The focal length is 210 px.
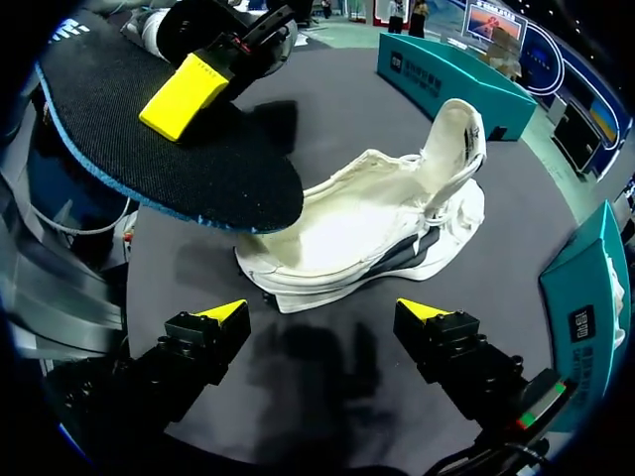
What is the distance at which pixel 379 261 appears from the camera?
151 millimetres

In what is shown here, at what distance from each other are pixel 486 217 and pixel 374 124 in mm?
255

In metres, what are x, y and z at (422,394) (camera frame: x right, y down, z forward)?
(0.106, 0.176, 0.151)

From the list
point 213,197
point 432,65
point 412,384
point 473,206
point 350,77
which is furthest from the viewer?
point 350,77

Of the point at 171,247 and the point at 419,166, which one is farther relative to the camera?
the point at 171,247

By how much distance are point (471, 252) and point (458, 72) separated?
306mm

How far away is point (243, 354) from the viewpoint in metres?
0.18

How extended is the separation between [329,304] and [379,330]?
59mm

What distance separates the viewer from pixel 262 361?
0.587 ft

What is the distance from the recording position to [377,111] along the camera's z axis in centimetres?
37.5

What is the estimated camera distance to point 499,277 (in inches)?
8.02

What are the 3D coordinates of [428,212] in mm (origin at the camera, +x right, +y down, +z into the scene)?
(80, -12, 144)

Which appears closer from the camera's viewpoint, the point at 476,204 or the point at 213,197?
the point at 213,197

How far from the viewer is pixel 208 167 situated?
0.07 metres

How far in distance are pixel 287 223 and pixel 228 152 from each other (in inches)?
1.76

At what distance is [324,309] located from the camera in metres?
0.20

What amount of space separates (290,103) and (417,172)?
36.0cm

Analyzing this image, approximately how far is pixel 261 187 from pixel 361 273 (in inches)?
3.81

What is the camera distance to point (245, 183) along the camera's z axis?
8.8 centimetres

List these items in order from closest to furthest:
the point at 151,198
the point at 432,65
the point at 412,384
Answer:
the point at 151,198 < the point at 412,384 < the point at 432,65

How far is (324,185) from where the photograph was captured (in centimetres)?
16.9

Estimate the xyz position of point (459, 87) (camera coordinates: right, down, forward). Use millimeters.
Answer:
(244, -248, 249)

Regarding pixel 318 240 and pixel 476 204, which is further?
pixel 476 204
